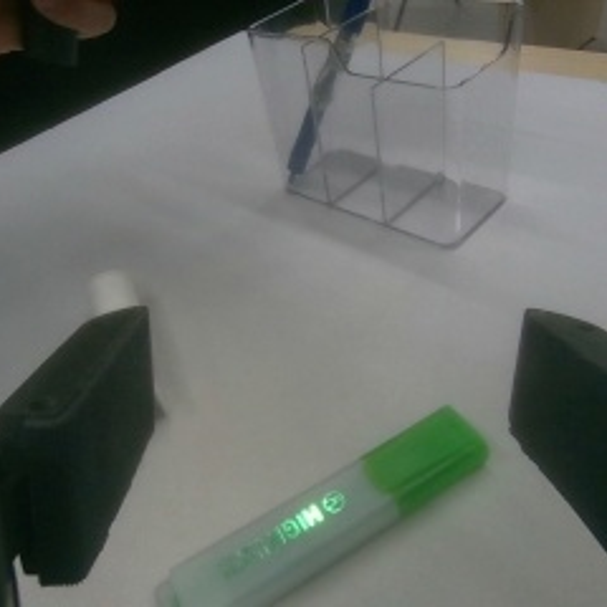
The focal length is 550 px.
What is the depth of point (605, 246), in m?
0.27
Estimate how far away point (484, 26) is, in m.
0.26
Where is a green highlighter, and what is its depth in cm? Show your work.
Pixel: (330, 514)
Edge pixels: (304, 494), (342, 557)
Apparent size = sqrt((342 - 304)^2 + (557 - 494)^2) = 74 px
Physical size: about 2.3 cm
Depth = focal length * physical size / apparent size = 550 * 2.3 / 74 = 17.1 cm
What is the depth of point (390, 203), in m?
0.29
